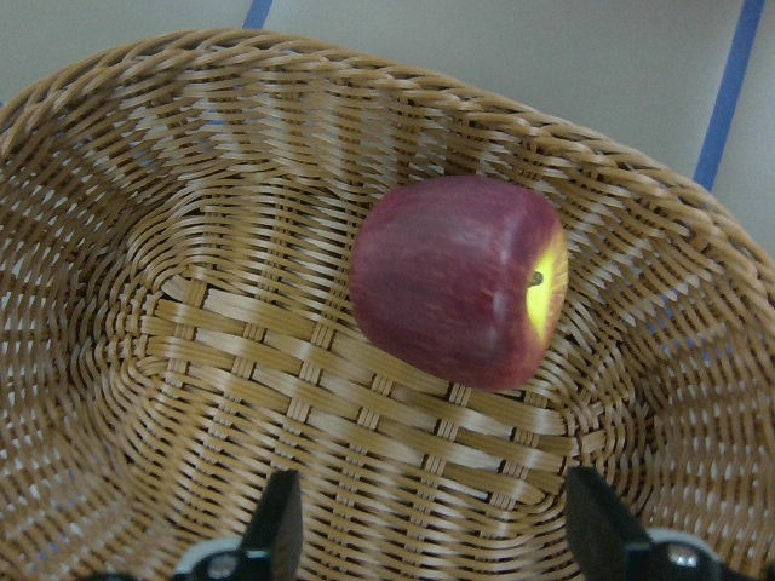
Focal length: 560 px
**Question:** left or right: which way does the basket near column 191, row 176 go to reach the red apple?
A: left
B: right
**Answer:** B: right

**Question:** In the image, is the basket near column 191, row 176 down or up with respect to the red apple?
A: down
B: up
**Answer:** B: up

